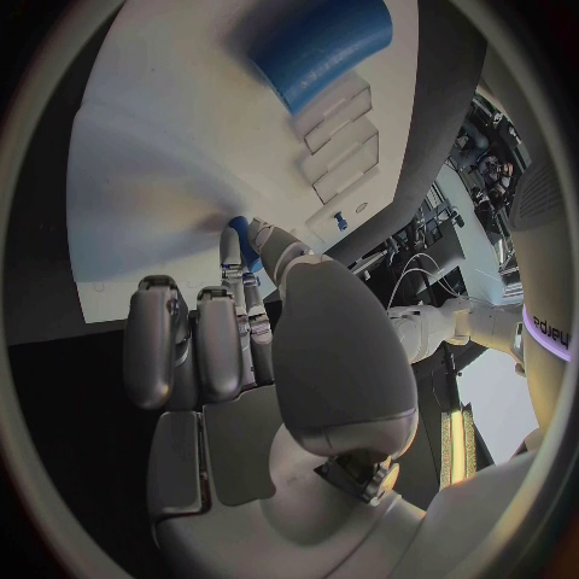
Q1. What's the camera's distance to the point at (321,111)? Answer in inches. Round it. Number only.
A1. 3

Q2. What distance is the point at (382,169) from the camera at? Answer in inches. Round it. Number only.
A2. 7

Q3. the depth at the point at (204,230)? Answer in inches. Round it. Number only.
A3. 5

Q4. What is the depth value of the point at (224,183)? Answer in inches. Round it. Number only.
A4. 4

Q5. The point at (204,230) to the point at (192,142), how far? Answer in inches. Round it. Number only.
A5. 3

